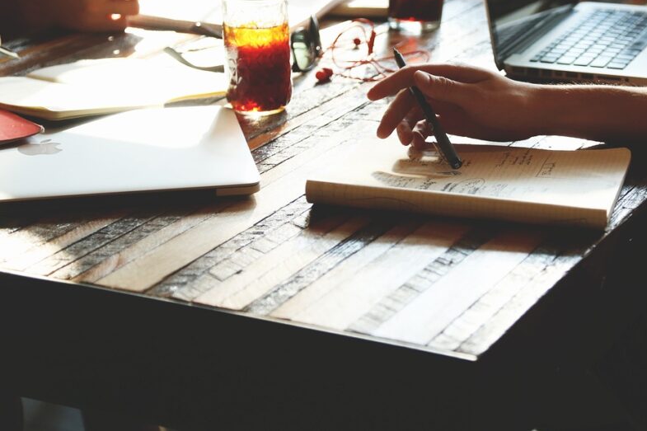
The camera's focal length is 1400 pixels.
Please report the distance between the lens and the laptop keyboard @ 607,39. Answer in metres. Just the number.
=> 1.385
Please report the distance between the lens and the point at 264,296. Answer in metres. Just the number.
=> 0.900
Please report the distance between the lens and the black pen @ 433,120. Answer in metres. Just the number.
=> 1.075
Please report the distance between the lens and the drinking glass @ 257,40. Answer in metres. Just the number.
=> 1.191
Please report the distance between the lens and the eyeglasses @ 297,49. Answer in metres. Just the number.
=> 1.316
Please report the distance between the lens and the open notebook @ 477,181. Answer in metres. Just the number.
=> 1.017
